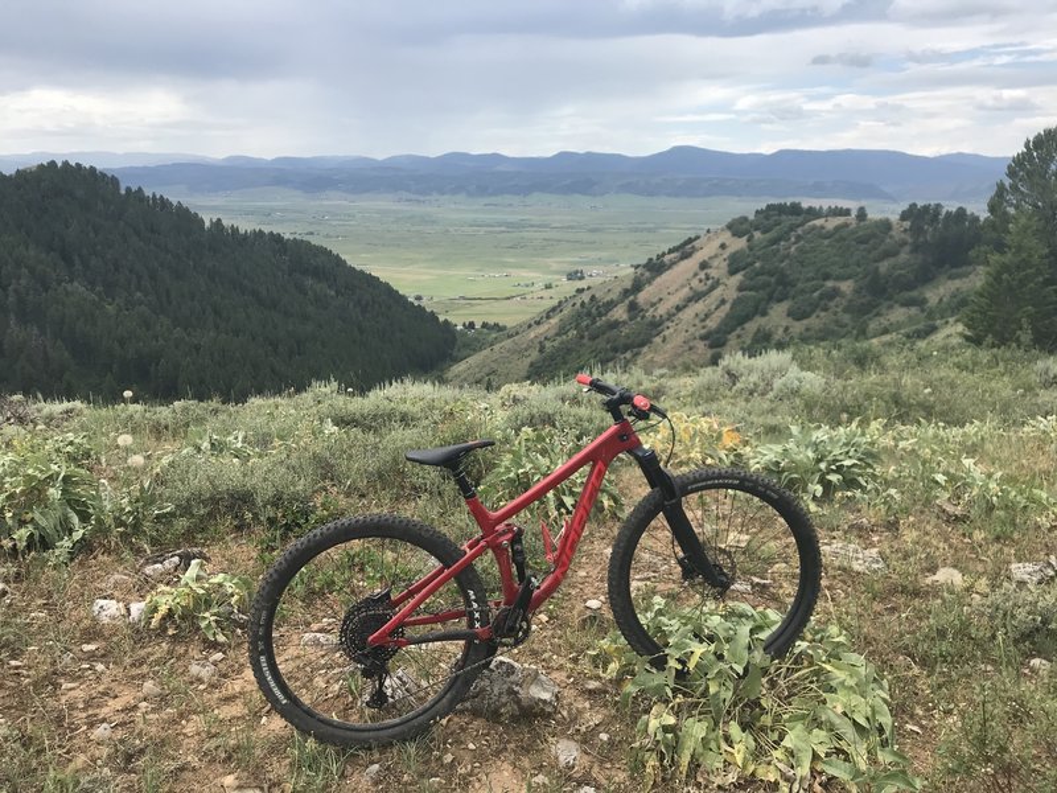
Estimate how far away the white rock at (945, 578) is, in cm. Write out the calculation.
Edge pixels: (926, 579), (963, 584)
Physical size: about 26.5 cm
Apparent size = sqrt((963 - 926)^2 + (584 - 579)^2) = 37 px
Focal length: about 690 px
Depth = focal length * physical size / apparent size = 690 * 26.5 / 37 = 494.2 cm
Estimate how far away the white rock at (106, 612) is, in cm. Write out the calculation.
Edge pixels: (91, 610), (126, 610)
Physical size: about 21.1 cm
Apparent size = 126 - 91 = 35 px
Depth = focal length * physical size / apparent size = 690 * 21.1 / 35 = 416.0 cm
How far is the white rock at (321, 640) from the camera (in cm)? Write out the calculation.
Edge pixels: (301, 637), (337, 642)
Physical size: about 19.3 cm
Apparent size = sqrt((337 - 301)^2 + (642 - 637)^2) = 36 px
Depth = focal length * physical size / apparent size = 690 * 19.3 / 36 = 369.9 cm
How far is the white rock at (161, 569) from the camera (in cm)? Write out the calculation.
Edge pixels: (143, 573), (180, 560)
Physical size: about 26.8 cm
Apparent size = sqrt((180 - 143)^2 + (573 - 560)^2) = 39 px
Depth = focal length * physical size / apparent size = 690 * 26.8 / 39 = 474.2 cm
